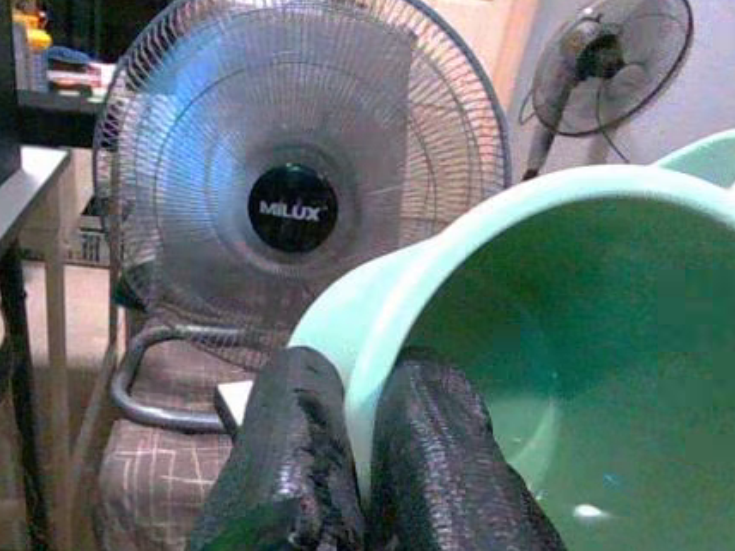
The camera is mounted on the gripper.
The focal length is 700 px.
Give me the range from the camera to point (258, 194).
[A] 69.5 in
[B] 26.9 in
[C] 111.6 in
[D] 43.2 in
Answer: B
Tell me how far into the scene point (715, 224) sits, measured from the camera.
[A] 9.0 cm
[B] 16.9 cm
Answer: A
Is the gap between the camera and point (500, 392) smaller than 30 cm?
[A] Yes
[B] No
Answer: A
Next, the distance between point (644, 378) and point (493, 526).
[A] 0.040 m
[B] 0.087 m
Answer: B
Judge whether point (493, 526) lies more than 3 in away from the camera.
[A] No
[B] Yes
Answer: A
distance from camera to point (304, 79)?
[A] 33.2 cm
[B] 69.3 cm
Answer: B
